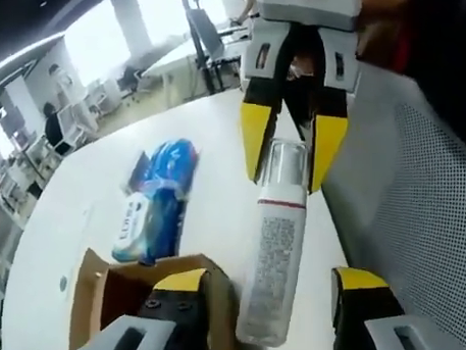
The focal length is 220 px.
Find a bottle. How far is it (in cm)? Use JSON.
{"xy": [268, 293], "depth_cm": 9.5}
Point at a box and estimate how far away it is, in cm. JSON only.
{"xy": [111, 292], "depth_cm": 19.8}
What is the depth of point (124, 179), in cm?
39.1
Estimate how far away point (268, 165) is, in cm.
12.5
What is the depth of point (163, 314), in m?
0.07
